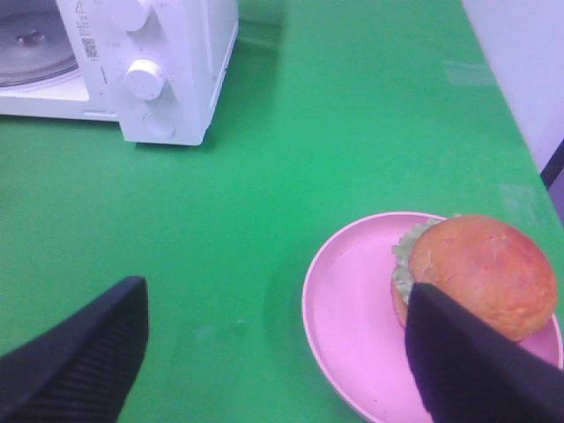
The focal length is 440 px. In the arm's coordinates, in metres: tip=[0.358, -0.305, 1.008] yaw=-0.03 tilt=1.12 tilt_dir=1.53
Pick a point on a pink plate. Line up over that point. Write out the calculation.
Pink plate: at (352, 325)
Going straight down, the gripper lands: below the image
Error right in the image ≈ 0.075 m
Error up in the image ≈ 0.125 m
Image right, in the arm's axes = (cos(yaw), sin(yaw)) = (cos(-0.03), sin(-0.03)) = (1.000, -0.030)
Image up, in the arm's axes = (-sin(yaw), cos(yaw)) = (0.030, 1.000)
Move = error right × image right + error up × image up = 0.075 × (1.000, -0.030) + 0.125 × (0.030, 1.000) = (0.079, 0.123) m
Target = tip + move = (0.358, -0.305) + (0.079, 0.123) = (0.437, -0.182) m
Distance to move = √(0.079² + 0.123²) = 0.146 m
Lined up to begin with (within 0.02 m)? 0.146 ≥ 0.02, so no
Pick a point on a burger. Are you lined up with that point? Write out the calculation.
Burger: at (479, 274)
Going straight down, the gripper lands: below the image
Error right in the image ≈ 0.151 m
Error up in the image ≈ 0.119 m
Image right, in the arm's axes = (cos(yaw), sin(yaw)) = (cos(-0.03), sin(-0.03)) = (1.000, -0.030)
Image up, in the arm's axes = (-sin(yaw), cos(yaw)) = (0.030, 1.000)
Move = error right × image right + error up × image up = 0.151 × (1.000, -0.030) + 0.119 × (0.030, 1.000) = (0.155, 0.114) m
Target = tip + move = (0.358, -0.305) + (0.155, 0.114) = (0.513, -0.191) m
Distance to move = √(0.155² + 0.114²) = 0.192 m
Lined up (within 0.02 m)? 0.192 ≥ 0.02, so no
